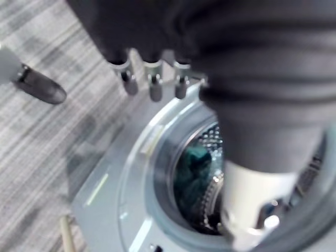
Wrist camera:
Compare the depth of the teal cloth at column 192, row 173 and point column 123, row 17; which is closer to the camera? Answer: point column 123, row 17
how far away is point column 230, row 218 from the camera in this shot
[cm] Just the number. Answer: 7.3
Work out how far point column 100, row 164 is from the camera's viewpoint. [cm] Just the number. Answer: 54.7
Tell me if point column 134, row 239 is beyond 60 cm from the camera. Answer: no
